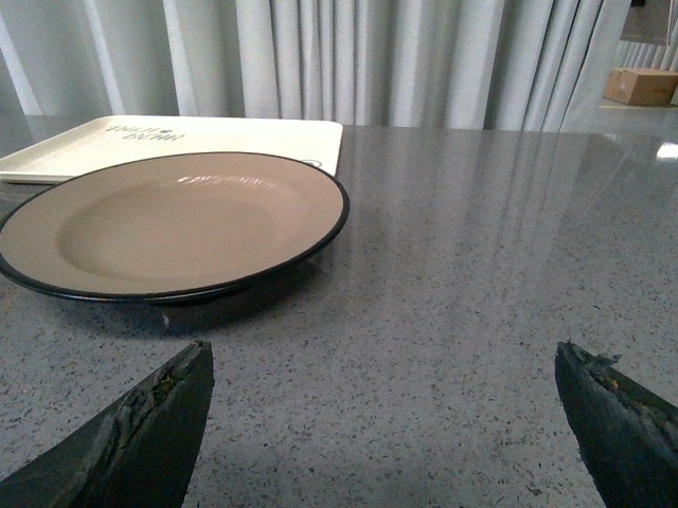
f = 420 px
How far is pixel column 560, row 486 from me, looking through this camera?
Measured from the camera, pixel column 560, row 486 is 17.1 centimetres away.
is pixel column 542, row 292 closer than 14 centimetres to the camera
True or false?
False
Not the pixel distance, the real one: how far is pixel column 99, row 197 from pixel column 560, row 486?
Between pixel column 99, row 197 and pixel column 560, row 486, the distance is 34.6 centimetres.
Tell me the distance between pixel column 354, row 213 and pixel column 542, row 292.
A straight line from pixel column 354, row 213 to pixel column 542, row 292 would be 18.2 centimetres long.
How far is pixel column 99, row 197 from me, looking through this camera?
From the lens, pixel column 99, row 197 is about 32.4 centimetres away.
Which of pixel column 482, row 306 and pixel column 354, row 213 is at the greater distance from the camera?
Out of pixel column 482, row 306 and pixel column 354, row 213, the one further from the camera is pixel column 354, row 213.
